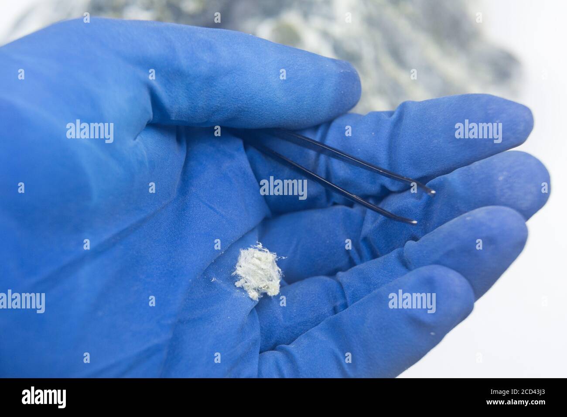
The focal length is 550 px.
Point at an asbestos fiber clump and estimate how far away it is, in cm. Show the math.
Location: (258, 271)
Edges: (251, 247), (265, 293)
Apparent size = sqrt((265 - 251)^2 + (293 - 247)^2) = 48 px
True size: about 1.6 cm
Depth = focal length * true size / apparent size = 550 * 1.6 / 48 = 18.3 cm
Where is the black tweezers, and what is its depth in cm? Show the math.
Location: (330, 152)
Edges: (232, 128), (434, 193)
Apparent size = sqrt((434 - 232)^2 + (193 - 128)^2) = 212 px
True size: about 7.5 cm
Depth = focal length * true size / apparent size = 550 * 7.5 / 212 = 19.5 cm
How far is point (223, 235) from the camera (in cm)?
17.9
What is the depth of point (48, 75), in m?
0.150
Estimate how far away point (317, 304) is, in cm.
18.4
